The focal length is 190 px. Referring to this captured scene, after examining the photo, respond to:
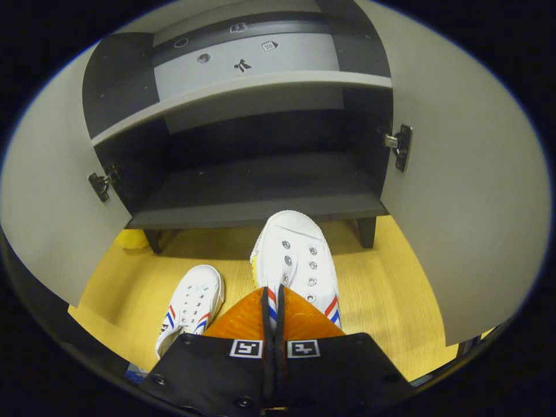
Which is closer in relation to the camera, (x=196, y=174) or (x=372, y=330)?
(x=372, y=330)

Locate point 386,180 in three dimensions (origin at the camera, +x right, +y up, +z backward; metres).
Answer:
(0.146, 0.044, -0.217)

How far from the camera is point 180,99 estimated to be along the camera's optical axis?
149 millimetres

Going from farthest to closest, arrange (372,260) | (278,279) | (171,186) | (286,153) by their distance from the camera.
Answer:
(286,153)
(171,186)
(372,260)
(278,279)

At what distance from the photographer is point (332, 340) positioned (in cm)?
6.1

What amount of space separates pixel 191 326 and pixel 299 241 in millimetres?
196

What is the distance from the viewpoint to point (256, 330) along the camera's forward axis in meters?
0.079

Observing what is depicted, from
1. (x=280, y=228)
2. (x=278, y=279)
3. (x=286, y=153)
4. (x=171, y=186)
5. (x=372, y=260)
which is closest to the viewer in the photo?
(x=278, y=279)

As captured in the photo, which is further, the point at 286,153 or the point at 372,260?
the point at 286,153

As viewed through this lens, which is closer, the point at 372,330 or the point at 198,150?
the point at 372,330

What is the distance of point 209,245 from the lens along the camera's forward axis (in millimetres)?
358

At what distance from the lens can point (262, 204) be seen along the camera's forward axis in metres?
0.266

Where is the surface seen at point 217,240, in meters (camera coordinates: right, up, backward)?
(-0.127, -0.075, -0.369)

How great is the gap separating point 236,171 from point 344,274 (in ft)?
1.015

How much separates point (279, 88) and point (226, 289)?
1.074 feet

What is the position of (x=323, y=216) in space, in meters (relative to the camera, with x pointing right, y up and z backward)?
(0.059, -0.011, -0.236)

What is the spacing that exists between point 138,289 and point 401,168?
0.501 meters

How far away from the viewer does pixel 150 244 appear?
0.333 m

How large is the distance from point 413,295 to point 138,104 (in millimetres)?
716

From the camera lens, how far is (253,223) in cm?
24.4

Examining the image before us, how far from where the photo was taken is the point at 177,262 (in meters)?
0.327

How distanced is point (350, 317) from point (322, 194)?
8.38 inches

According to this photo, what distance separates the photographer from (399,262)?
0.269 metres
